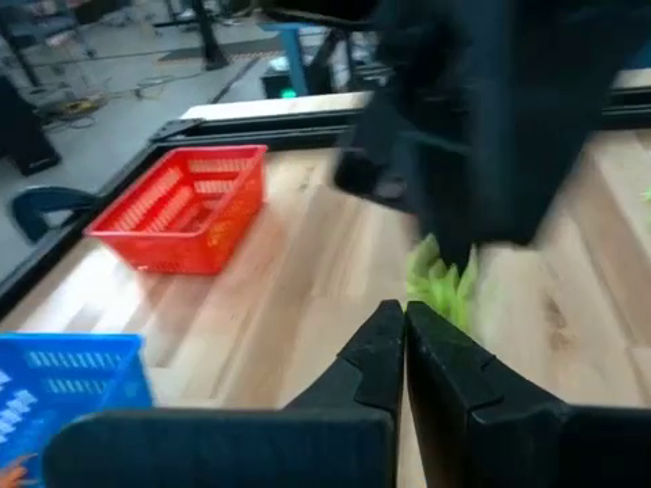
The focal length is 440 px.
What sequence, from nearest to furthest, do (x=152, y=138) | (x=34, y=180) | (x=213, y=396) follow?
(x=213, y=396) → (x=152, y=138) → (x=34, y=180)

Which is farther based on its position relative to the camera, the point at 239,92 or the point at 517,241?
the point at 239,92

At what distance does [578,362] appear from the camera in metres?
0.26

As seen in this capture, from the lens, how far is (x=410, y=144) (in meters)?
0.13

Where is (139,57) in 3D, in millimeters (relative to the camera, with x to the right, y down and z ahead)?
(-1884, -1902, 4657)

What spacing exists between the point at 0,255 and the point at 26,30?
9.841 ft

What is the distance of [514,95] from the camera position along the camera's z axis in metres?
0.09

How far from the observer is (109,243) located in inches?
15.67

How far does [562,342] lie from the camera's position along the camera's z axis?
277 mm

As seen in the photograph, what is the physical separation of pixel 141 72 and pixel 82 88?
523mm

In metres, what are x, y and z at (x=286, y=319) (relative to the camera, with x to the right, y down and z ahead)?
(-0.029, 0.058, 0.346)

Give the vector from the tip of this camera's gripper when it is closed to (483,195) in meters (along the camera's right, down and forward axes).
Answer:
(0.012, -0.030, -0.020)

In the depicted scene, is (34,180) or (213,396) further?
(34,180)

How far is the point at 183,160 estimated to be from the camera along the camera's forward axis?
1.637 feet

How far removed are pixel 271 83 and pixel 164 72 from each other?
255.5 centimetres

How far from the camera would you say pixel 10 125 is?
2839mm

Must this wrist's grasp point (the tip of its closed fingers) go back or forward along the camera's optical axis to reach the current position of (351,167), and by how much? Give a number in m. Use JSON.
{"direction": "forward", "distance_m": 0.093}

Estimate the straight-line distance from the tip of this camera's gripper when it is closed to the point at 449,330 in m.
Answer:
0.02

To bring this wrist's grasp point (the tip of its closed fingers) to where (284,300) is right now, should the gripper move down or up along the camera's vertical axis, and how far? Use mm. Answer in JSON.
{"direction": "down", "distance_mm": 26}

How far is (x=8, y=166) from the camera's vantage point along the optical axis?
122.24 inches

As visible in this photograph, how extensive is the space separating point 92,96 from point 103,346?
168.41 inches

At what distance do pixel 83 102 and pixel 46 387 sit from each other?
13.615ft

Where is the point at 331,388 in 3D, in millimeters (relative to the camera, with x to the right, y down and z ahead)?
(1, 21, 64)

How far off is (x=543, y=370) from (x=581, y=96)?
0.22 metres

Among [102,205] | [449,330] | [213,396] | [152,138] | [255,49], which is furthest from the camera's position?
[255,49]

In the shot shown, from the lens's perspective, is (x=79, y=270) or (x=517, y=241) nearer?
(x=517, y=241)

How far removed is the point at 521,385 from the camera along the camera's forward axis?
0.205 ft
